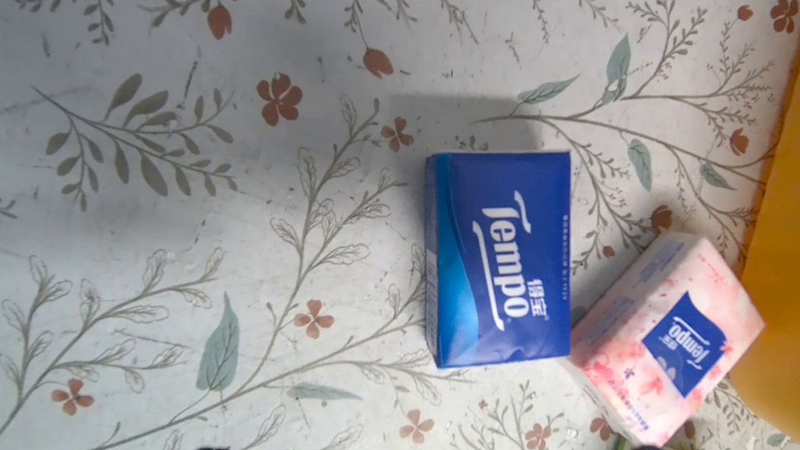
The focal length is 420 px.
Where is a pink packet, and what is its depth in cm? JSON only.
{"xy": [665, 331], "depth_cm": 16.6}
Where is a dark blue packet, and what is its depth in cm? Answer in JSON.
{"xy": [499, 259], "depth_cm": 14.9}
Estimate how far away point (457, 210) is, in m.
0.145
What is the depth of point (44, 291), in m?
0.145
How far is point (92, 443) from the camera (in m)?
0.152
